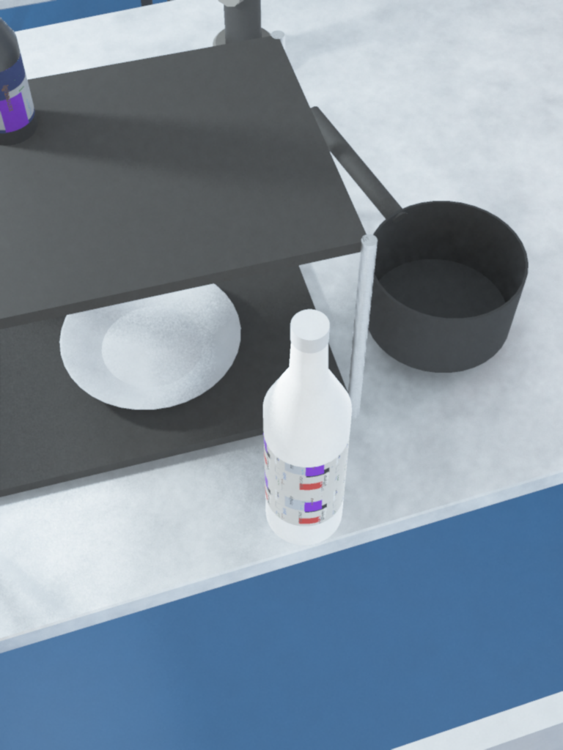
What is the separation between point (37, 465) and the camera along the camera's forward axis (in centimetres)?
108.4

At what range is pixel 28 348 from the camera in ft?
3.837

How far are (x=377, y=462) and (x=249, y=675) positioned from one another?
2.461ft

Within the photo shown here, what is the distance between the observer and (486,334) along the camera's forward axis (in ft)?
3.683

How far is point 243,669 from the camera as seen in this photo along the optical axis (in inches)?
68.02

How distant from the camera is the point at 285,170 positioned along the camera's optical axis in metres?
0.966

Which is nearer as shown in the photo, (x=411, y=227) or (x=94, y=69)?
(x=94, y=69)

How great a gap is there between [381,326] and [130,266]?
1.147ft

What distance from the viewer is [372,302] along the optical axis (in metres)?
1.151

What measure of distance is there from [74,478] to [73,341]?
0.511 feet

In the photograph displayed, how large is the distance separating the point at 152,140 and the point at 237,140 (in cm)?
7.9

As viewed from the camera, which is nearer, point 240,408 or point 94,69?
point 94,69

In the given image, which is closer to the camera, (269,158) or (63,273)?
(63,273)

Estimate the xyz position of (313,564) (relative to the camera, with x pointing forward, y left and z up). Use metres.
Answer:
(1.834, -0.055, -0.325)

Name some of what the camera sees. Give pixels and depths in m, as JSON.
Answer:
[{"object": "pot", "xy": [437, 274], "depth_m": 1.243}, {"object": "bottle", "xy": [306, 439], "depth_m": 0.892}]

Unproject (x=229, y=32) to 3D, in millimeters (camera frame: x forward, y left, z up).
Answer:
(1411, 68, 451)

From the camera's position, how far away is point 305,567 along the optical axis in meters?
1.831

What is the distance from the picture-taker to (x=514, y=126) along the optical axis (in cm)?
139.5
